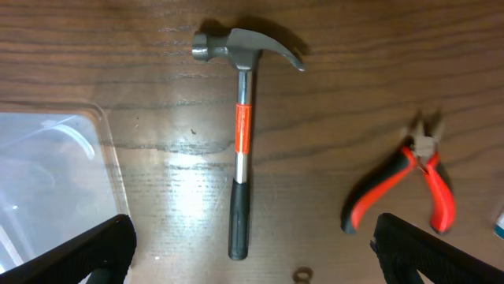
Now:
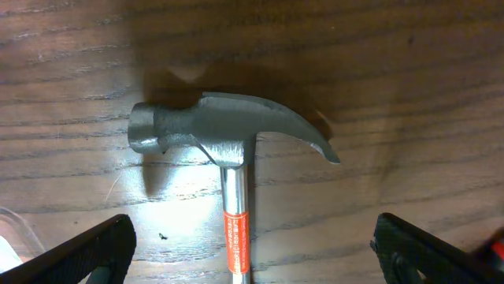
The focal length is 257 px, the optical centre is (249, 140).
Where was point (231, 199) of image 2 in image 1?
[243, 94]
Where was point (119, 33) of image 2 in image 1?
out of view
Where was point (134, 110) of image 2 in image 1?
[195, 34]
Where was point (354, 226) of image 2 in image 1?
[316, 130]
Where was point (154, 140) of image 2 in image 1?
[205, 50]
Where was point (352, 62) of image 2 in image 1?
[313, 19]
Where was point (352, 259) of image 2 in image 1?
[315, 158]
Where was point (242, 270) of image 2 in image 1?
[244, 150]
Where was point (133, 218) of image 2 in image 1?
[176, 117]
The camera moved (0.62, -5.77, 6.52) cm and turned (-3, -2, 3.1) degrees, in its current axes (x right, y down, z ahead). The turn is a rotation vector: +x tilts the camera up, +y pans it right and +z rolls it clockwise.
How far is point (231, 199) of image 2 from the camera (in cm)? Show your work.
Same point in image 1: (243, 94)
Lens distortion: small
Without the rotation = (243, 94) rotated by (3, 2, -3.1) degrees = (249, 80)
Shift in y = 80 − 199 = -119 px
Pixels from centre = 80 − 140 = -60 px
Depth = (focal length × move down − pixels from centre × move ahead) ÷ shift = (257 × (-5.77) − (-60) × 6.52) ÷ (-119) = (-1482.89 − (-391.2)) ÷ (-119) = -1091.69 ÷ (-119) = 9.2 cm
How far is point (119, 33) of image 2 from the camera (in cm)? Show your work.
Same point in image 1: out of view, so can't triangulate
Depth ≈ 7.8 cm
